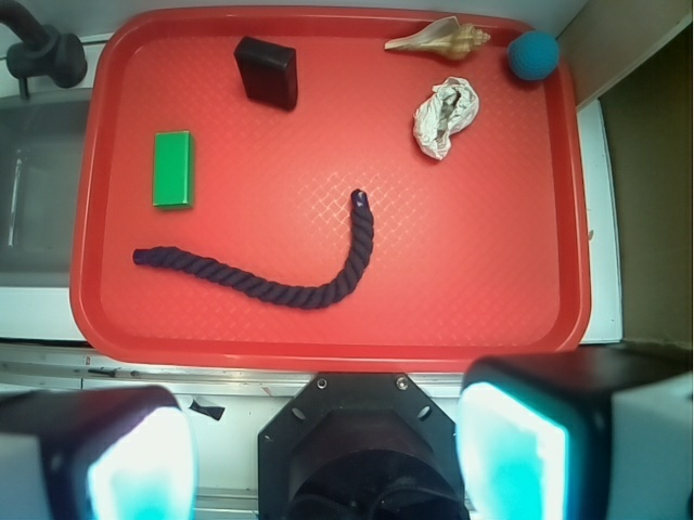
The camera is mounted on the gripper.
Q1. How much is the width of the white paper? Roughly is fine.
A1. 37 mm.

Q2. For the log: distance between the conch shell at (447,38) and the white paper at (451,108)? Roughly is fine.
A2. 65 mm.

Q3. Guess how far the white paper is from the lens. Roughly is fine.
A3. 286 mm.

